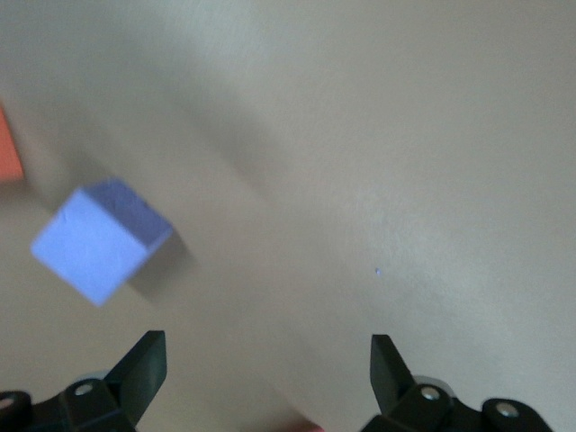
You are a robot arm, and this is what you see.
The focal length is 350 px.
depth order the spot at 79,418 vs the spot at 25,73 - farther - The spot at 25,73
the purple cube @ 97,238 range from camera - 9.3 inches
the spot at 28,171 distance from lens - 11.1 inches
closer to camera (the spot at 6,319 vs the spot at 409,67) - The spot at 409,67
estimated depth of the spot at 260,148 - 11.1 inches
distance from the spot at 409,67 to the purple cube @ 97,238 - 10.3 inches
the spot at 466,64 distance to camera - 10.6 inches
